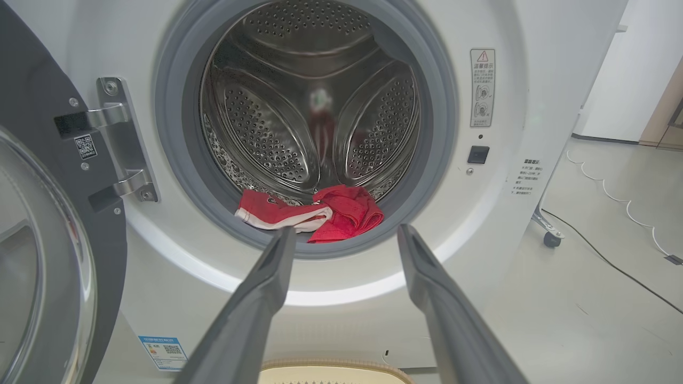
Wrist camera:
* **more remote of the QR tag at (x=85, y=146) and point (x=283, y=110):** Point (x=283, y=110).
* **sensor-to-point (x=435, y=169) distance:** 302 mm.
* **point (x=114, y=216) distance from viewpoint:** 254 mm.
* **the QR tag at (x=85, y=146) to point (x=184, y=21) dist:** 141 mm.
